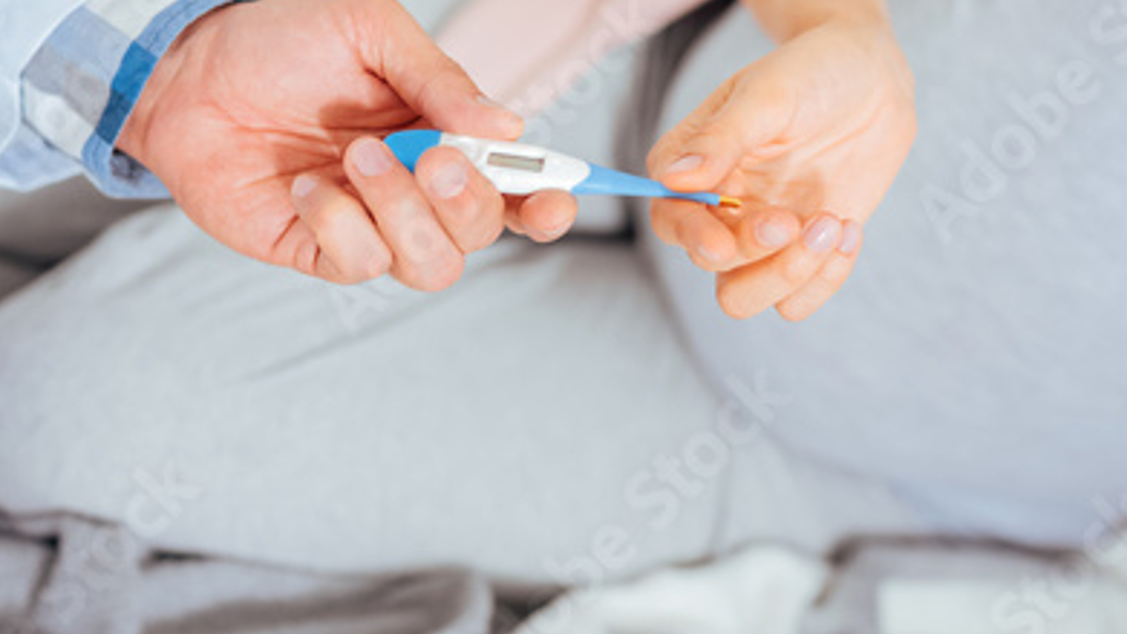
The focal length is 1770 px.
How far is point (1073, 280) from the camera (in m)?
0.711
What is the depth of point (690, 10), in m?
0.833
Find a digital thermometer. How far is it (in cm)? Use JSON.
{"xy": [537, 168], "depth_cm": 58.8}
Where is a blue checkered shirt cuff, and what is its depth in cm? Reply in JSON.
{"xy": [108, 76], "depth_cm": 64.3}
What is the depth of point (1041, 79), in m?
0.702
